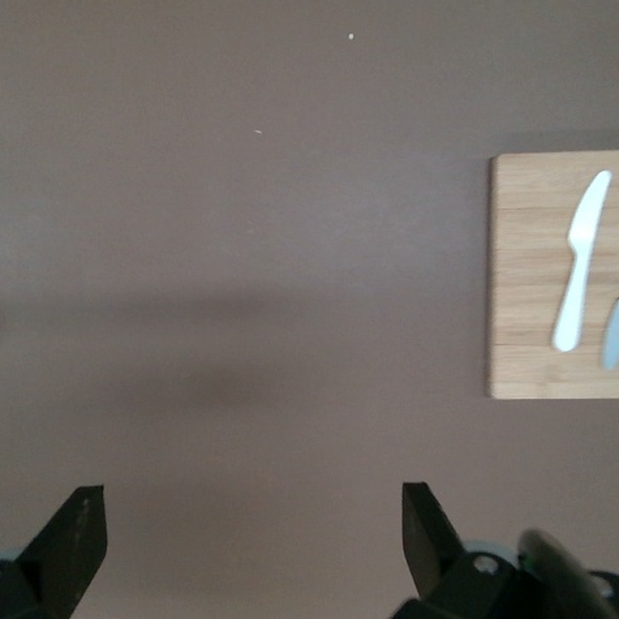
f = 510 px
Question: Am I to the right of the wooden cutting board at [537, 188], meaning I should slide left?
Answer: no

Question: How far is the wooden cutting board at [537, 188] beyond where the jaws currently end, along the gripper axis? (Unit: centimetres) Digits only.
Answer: 32.8

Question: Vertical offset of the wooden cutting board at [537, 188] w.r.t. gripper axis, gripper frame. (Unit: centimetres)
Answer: 13.7 up

